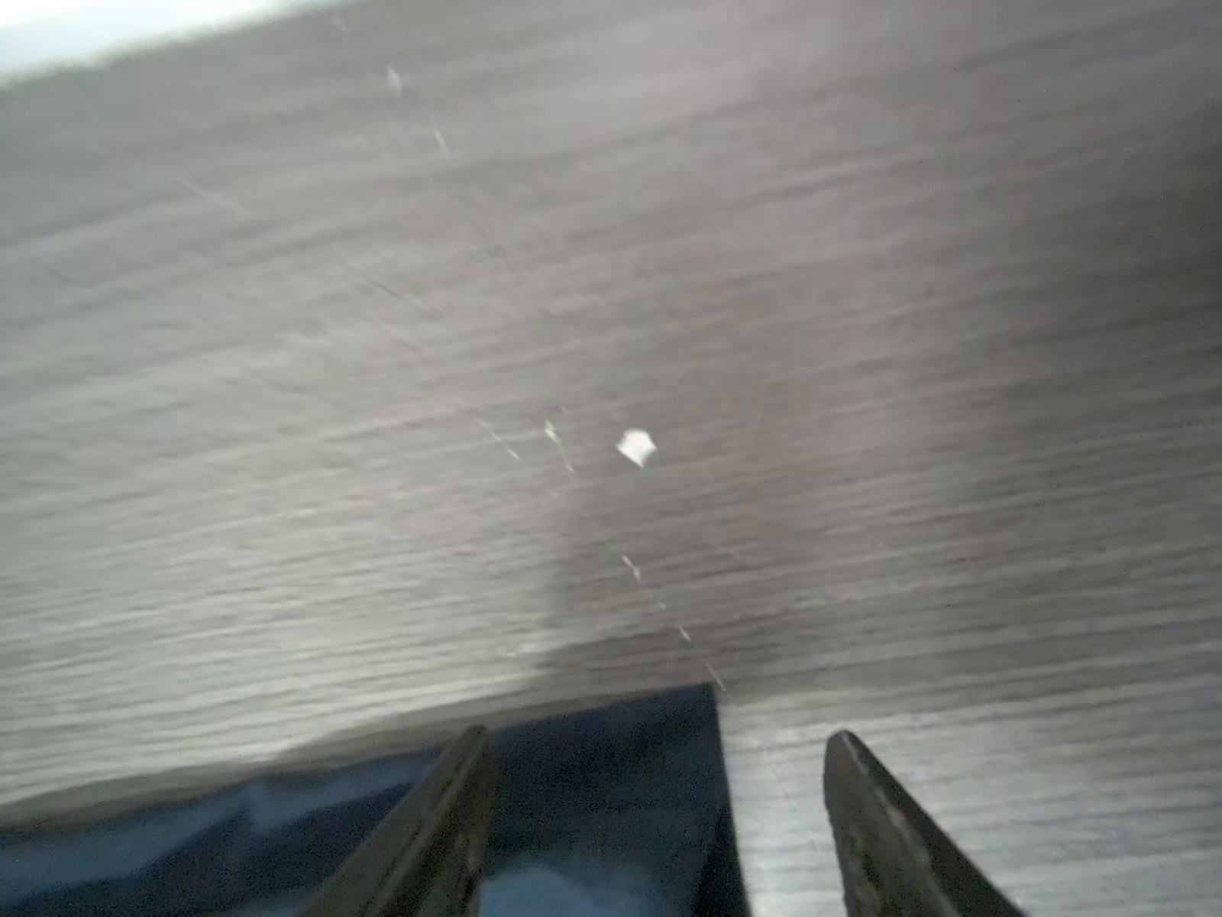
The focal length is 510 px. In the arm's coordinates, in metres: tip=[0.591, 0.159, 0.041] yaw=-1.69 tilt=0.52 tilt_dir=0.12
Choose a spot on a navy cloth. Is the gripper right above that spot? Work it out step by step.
Navy cloth: pixel (214, 842)
Spot straight below the gripper: (675, 708)
Offset right in the image ≈ -0.112 m
Offset up in the image ≈ -0.035 m
Image right, in the arm's axes = (cos(yaw), sin(yaw)) = (cos(-1.69), sin(-1.69)) = (-0.119, -0.993)
Image up, in the arm's axes = (-sin(yaw), cos(yaw)) = (0.993, -0.119)
Move = offset right * image right + offset up * image up = -0.112 * (-0.119, -0.993) + (-0.035) * (0.993, -0.119) = (-0.021, 0.115) m
Goal = tip + move = (0.591, 0.159) + (-0.021, 0.115) = (0.570, 0.274) m
Length of the move = sqrt((-0.021)^2 + 0.115^2) = 0.117 m
Lined up (within 0.02 m)? 0.117 >= 0.02, so no
